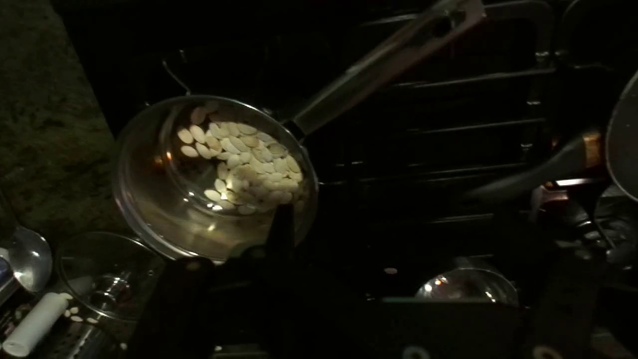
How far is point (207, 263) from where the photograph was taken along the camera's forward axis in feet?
0.36

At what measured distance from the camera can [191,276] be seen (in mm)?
102

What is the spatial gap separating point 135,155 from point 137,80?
0.12 metres

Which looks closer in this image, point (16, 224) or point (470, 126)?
point (470, 126)

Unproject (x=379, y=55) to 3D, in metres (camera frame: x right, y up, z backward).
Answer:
(0.043, 0.093, -0.271)

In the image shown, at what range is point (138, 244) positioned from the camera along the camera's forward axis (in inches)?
21.15

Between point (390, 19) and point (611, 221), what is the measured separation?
0.39 meters

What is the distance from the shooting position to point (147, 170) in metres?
0.36

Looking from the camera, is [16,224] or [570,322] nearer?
[570,322]

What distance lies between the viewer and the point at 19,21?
399 mm

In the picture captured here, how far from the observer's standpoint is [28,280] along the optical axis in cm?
55.4

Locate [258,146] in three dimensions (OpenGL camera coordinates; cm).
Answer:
(-6.6, 3.6, -38.6)

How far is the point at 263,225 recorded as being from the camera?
42.6 centimetres

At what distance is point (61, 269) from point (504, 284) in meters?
0.64

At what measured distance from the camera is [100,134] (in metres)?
0.46

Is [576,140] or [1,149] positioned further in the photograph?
[1,149]

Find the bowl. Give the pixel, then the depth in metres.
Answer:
(469, 286), 0.432 metres

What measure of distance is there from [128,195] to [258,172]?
130 mm
